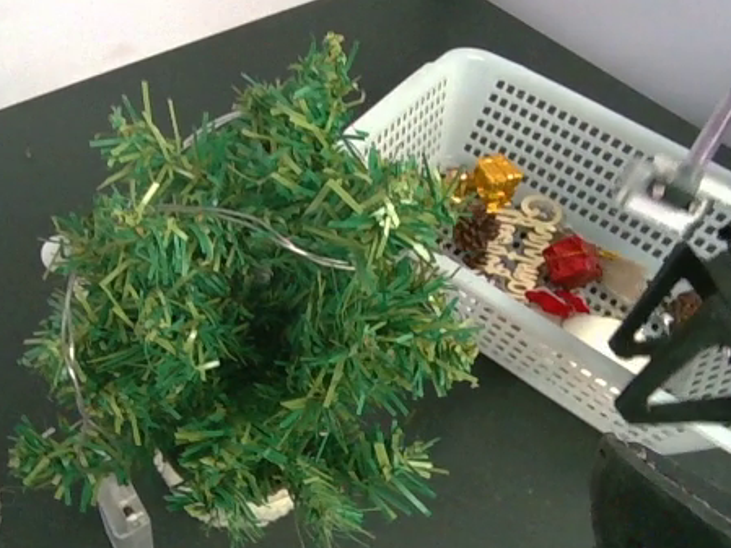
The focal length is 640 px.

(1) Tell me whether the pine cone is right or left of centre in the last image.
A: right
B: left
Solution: A
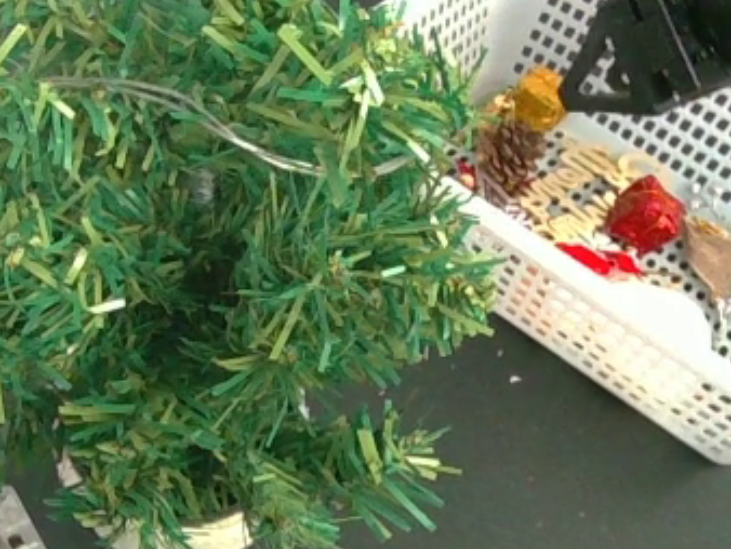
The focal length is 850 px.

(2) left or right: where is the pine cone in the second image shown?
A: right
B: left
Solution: A
